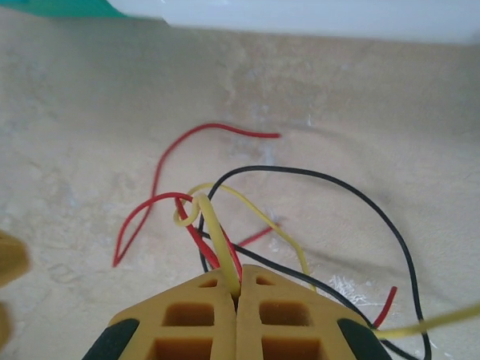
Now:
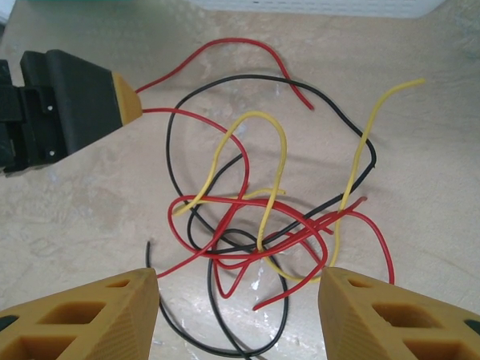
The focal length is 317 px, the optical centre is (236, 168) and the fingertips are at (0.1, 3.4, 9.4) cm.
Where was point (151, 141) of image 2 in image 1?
[171, 170]
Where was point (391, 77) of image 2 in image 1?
[442, 111]
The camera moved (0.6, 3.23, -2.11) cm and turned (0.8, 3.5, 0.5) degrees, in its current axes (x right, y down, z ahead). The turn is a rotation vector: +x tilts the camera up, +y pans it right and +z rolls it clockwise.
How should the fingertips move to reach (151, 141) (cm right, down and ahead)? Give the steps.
Same point in image 1: (171, 170)
Lens distortion: small
Corrected for the turn = (171, 170) rotated by (-0.8, -3.5, -0.5) degrees = (151, 175)
Shift in y = 175 - 141 = 34 px
Pixels from centre = 175 - 168 = 7 px
Depth = (focal length * move down - pixels from centre * move ahead) / shift = (317 * 3.23 - 7 * (-2.11)) / 34 = (1023.91 - (-14.77)) / 34 = 1038.68 / 34 = 30.5 cm
Right of the camera = (x - centre x) * depth / focal length = (151 - 236) * 30.5 / 317 = -8.2 cm
Down from the camera = (y - centre y) * depth / focal length = (141 - 168) * 30.5 / 317 = -2.6 cm
Offset = (right, down, depth) - fingertips = (-8.2, -2.6, 30.5) - (0.1, 3.4, 9.4) = (-8.3, -6.0, 21.1) cm
Is that point where the fingertips would close? no
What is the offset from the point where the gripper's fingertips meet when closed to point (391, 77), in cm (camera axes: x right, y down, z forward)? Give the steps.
Same point in image 1: (442, 111)
Lens distortion: small
Corrected for the turn = (442, 111) rotated by (-0.8, -3.5, -0.5) degrees = (415, 116)
Shift in y = 116 - 77 = 39 px
Pixels from centre = 116 - 168 = -52 px
Depth = (focal length * move down - pixels from centre * move ahead) / shift = (317 * 3.23 - (-52) * (-2.11)) / 39 = (1023.91 - 109.72) / 39 = 914.19 / 39 = 23.4 cm
Right of the camera: about 11.5 cm
Down from the camera: about -6.8 cm
Offset = (right, down, depth) - fingertips = (11.5, -6.8, 23.4) - (0.1, 3.4, 9.4) = (11.4, -10.2, 14.0) cm
Is that point where the fingertips would close? no
